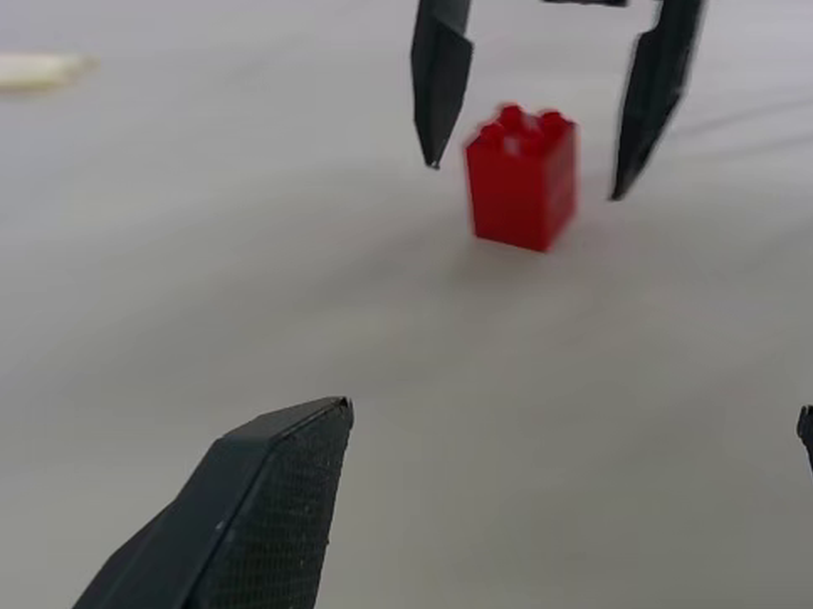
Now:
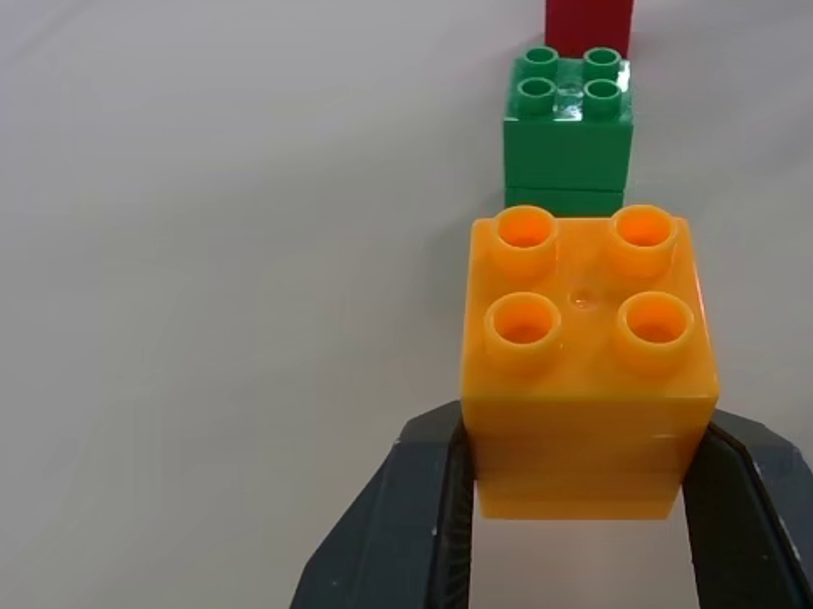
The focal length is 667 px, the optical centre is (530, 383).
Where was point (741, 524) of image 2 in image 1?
on the gripper
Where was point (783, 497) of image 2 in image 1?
on the gripper
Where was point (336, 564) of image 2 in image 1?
on the gripper
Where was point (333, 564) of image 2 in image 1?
on the gripper
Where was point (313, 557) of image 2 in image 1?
on the gripper
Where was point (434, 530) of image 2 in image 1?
on the gripper
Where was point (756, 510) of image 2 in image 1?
on the gripper
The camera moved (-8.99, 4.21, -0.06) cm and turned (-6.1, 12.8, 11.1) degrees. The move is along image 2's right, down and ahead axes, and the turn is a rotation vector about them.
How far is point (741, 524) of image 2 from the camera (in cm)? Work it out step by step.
Match in image 1: it moves with the camera, so can't triangulate
Depth ≈ 7.5 cm
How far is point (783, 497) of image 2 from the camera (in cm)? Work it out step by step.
Match in image 1: it moves with the camera, so can't triangulate
Depth ≈ 7.1 cm
